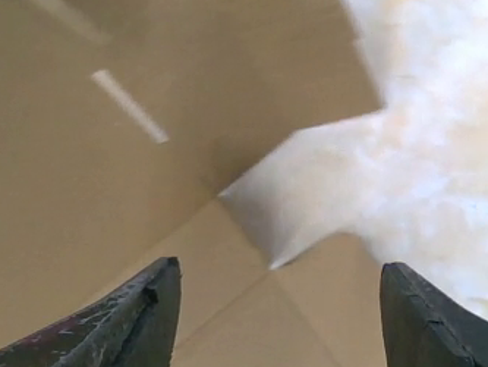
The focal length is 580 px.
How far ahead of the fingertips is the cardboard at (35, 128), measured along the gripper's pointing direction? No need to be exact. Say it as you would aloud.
Twelve centimetres.
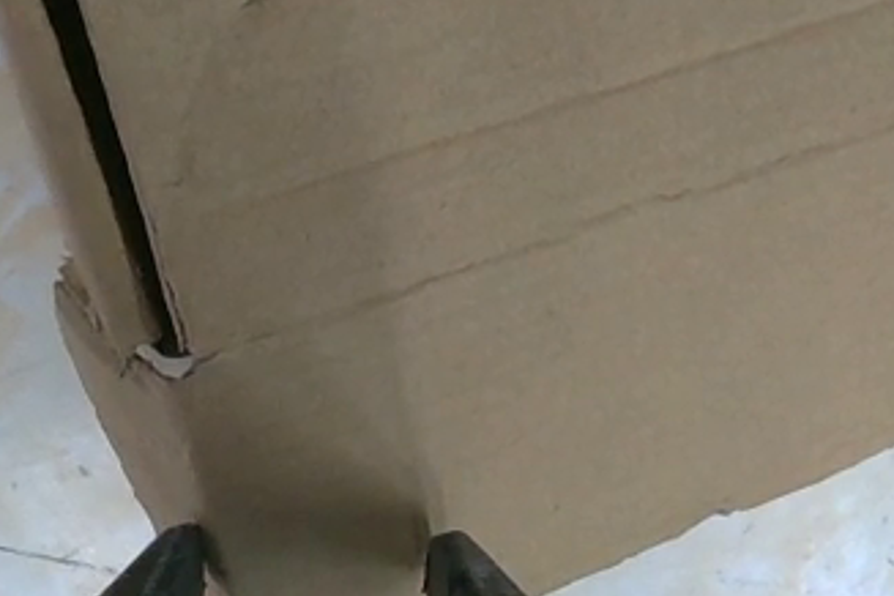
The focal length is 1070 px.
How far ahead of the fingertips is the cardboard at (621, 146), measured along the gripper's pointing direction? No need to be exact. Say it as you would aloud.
Three centimetres.
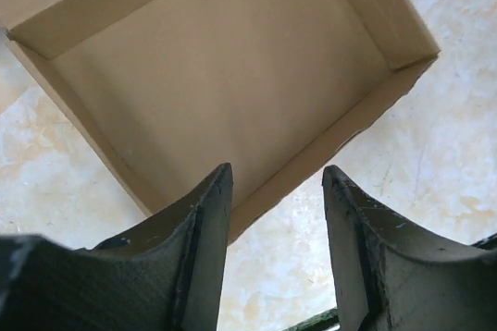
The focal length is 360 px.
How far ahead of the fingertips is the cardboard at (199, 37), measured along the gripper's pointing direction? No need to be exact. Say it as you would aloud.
Seventeen centimetres.
